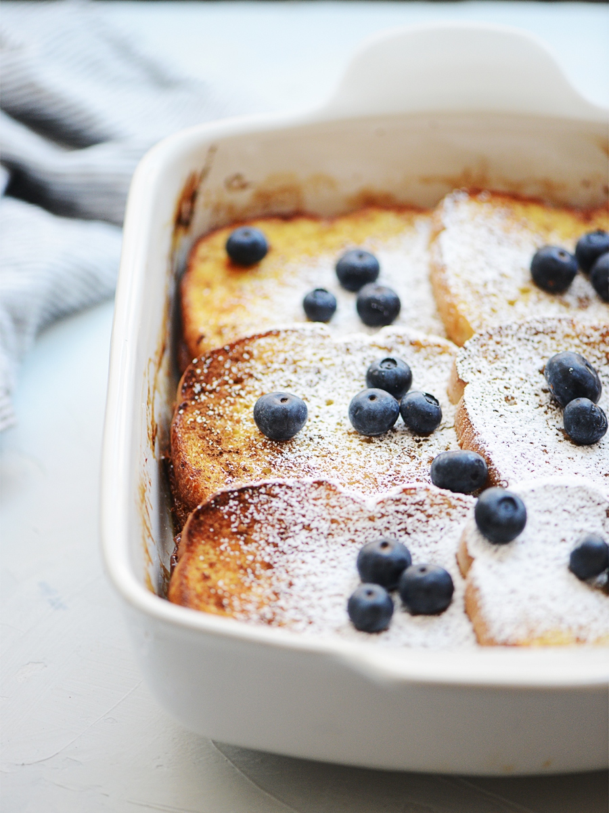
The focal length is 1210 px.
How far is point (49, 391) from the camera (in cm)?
48.9
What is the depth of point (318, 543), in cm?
36.7
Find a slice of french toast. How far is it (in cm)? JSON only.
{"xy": [315, 556], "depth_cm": 36.4}
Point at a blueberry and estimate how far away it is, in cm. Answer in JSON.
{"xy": [459, 471], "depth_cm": 37.9}
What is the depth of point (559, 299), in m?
0.47
